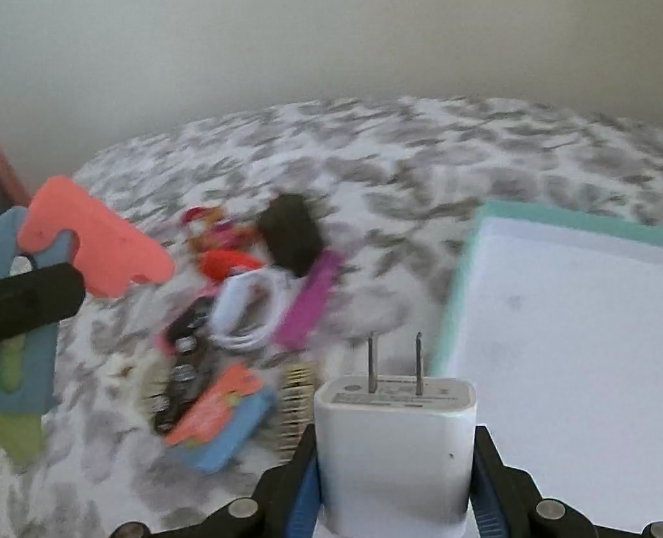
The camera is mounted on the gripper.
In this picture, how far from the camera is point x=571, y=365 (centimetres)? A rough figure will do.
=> 19
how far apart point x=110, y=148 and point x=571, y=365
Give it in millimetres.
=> 964
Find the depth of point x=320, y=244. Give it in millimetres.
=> 305
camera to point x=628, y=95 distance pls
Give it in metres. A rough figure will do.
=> 0.36
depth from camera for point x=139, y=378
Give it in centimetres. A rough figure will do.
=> 28
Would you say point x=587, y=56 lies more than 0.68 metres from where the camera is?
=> nope
